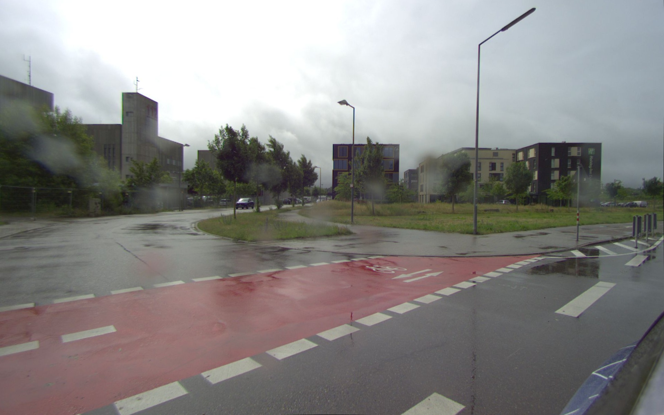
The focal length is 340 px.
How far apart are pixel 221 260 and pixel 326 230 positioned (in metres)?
7.58

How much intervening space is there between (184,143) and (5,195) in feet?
54.3

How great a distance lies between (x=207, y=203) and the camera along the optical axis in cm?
5333

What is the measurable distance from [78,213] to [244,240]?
1917 centimetres

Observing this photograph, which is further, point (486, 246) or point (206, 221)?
point (206, 221)

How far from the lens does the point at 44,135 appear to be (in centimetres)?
2658

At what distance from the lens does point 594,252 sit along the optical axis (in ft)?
35.4

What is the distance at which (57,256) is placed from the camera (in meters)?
9.01

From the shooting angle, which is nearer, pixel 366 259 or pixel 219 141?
pixel 366 259

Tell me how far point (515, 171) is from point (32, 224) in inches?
1865

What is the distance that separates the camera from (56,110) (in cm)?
2913

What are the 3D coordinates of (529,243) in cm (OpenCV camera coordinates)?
(735, 141, 1249)

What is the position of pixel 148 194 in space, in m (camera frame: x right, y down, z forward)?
(-18.55, -0.87, 35.51)

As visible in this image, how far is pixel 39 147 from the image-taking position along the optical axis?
26666 mm

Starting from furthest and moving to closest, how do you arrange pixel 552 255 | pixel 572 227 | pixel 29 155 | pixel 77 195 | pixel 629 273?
pixel 77 195 → pixel 29 155 → pixel 572 227 → pixel 552 255 → pixel 629 273

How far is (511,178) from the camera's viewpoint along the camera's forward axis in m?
44.6

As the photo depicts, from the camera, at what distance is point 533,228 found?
1800 cm

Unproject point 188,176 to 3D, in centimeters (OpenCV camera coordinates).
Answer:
(-2010, -380, 4979)

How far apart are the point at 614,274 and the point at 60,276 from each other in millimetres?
11253

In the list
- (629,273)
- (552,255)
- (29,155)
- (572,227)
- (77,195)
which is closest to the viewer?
(629,273)

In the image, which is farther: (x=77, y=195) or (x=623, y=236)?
(x=77, y=195)

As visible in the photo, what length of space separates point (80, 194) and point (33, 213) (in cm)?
418

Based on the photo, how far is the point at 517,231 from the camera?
54.5ft
